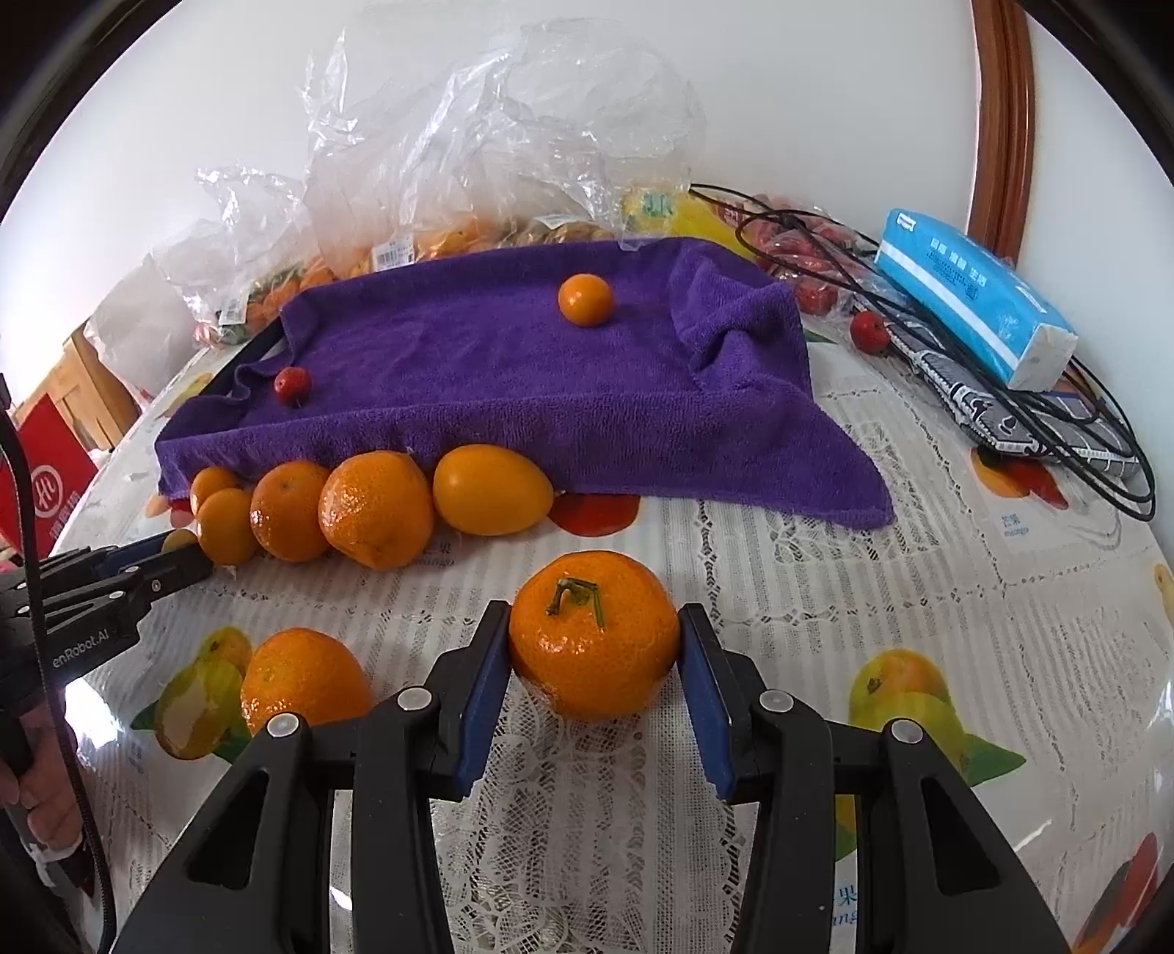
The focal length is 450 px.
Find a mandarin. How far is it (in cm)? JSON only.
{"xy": [593, 633], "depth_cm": 9.4}
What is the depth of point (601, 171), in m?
0.228
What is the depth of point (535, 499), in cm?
15.2
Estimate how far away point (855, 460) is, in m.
0.150
